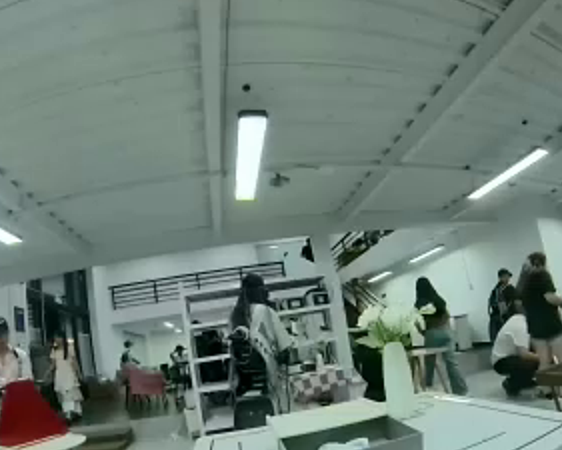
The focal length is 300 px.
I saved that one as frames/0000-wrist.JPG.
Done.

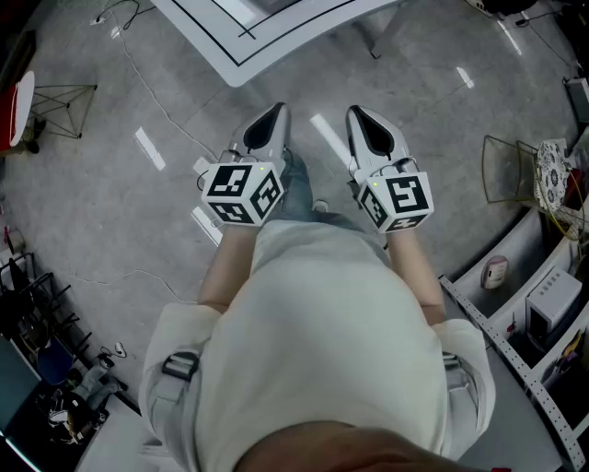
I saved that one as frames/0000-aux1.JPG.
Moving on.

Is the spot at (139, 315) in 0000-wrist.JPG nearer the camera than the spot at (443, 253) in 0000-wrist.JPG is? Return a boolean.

True

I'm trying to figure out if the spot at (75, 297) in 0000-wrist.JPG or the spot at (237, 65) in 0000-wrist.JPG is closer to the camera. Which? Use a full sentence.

In the depth comparison of the spot at (75, 297) in 0000-wrist.JPG and the spot at (237, 65) in 0000-wrist.JPG, the closer one is the spot at (237, 65) in 0000-wrist.JPG.

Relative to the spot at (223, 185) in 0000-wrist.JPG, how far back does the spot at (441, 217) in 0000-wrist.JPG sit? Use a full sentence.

With the spot at (223, 185) in 0000-wrist.JPG set to zero depth, the spot at (441, 217) in 0000-wrist.JPG sits at 135 cm.

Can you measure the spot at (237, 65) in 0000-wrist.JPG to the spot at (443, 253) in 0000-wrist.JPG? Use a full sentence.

distance from the spot at (237, 65) in 0000-wrist.JPG to the spot at (443, 253) in 0000-wrist.JPG is roughly 430 cm

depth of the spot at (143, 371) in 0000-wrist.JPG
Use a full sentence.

Measured from the camera, the spot at (143, 371) in 0000-wrist.JPG is 359 cm away.

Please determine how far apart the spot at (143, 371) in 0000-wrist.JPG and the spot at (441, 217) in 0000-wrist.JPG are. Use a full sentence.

A string stretched from the spot at (143, 371) in 0000-wrist.JPG to the spot at (441, 217) in 0000-wrist.JPG would measure 507 cm.

